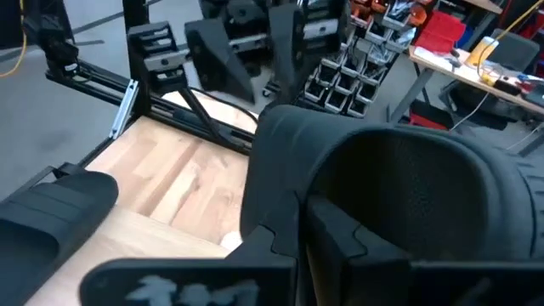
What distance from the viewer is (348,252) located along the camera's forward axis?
6.1 centimetres

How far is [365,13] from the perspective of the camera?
6.103 feet

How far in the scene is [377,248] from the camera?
0.061 m

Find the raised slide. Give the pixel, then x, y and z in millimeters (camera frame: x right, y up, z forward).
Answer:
(399,195), at (56, -18, 121)

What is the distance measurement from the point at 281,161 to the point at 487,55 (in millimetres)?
2548

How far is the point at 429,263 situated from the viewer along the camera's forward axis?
0.115 ft

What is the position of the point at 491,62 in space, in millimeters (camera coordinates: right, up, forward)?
(1681, 717, 2096)

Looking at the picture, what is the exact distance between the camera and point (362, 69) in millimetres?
2098

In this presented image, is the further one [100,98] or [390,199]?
[100,98]

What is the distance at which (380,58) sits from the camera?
197.6cm

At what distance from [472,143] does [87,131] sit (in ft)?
6.279

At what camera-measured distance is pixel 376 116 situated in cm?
257.3

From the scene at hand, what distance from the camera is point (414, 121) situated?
2.301 metres

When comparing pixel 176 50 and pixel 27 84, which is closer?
pixel 176 50

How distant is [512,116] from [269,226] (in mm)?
3078

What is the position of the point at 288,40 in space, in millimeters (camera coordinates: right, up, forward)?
(12, 88, 210)

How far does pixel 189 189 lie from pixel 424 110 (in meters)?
2.294

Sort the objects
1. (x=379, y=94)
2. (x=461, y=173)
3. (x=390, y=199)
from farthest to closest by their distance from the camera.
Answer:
(x=379, y=94) > (x=390, y=199) > (x=461, y=173)
